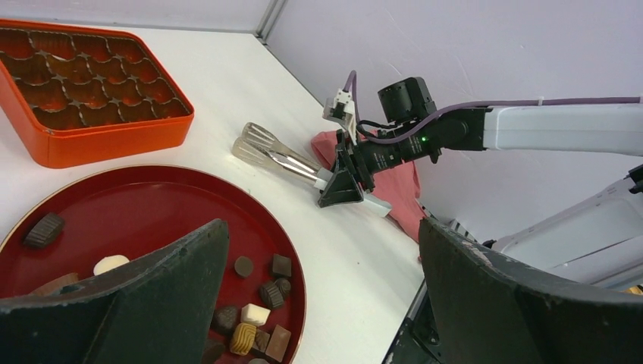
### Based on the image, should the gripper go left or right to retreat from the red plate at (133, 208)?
right

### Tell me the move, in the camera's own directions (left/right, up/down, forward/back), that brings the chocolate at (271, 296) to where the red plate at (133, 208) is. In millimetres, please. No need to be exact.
163 millimeters to the left; 105 millimeters up; 5 millimeters back

